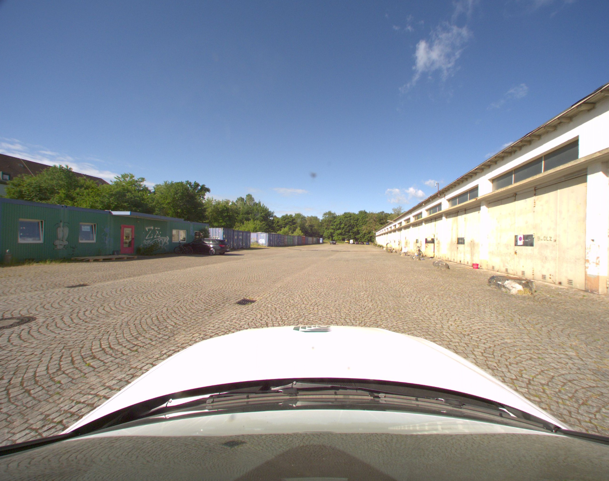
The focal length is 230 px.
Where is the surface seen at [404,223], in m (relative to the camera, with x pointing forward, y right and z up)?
(35.47, 14.86, 2.43)

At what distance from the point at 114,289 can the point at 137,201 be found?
35.8 metres

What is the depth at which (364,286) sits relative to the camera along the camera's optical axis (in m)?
7.64

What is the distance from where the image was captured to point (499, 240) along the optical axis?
1123 centimetres

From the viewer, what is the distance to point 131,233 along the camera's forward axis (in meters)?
17.7

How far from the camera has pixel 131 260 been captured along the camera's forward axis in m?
14.2

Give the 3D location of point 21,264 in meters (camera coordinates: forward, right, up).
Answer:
(10.76, -13.56, -1.17)

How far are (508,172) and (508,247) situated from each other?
3459mm

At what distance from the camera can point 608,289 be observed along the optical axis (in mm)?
6285

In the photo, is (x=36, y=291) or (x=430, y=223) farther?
(x=430, y=223)

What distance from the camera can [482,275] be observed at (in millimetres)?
10050

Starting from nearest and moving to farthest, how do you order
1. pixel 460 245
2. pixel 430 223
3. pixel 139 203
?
pixel 460 245 → pixel 430 223 → pixel 139 203

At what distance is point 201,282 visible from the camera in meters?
7.97

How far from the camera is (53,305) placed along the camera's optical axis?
5.00m

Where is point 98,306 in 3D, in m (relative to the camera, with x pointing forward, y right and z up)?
(5.04, -4.65, -1.46)

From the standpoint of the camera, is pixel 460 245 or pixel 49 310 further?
pixel 460 245

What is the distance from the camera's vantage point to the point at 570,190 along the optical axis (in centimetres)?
753

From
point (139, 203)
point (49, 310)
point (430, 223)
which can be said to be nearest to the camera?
point (49, 310)

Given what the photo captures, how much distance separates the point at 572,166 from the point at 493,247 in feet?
17.8

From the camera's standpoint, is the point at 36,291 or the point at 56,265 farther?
the point at 56,265

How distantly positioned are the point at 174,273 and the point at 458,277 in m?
12.2

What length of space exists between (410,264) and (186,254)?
1734cm

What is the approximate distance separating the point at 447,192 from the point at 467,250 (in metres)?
5.37
